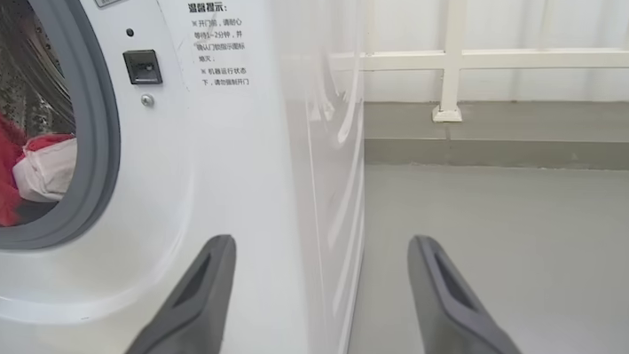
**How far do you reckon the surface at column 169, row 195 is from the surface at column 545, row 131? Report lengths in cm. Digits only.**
97

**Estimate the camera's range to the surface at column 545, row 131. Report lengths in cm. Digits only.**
102

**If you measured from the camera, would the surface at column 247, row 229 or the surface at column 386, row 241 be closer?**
surface at column 247, row 229

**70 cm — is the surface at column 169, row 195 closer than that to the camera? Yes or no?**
yes

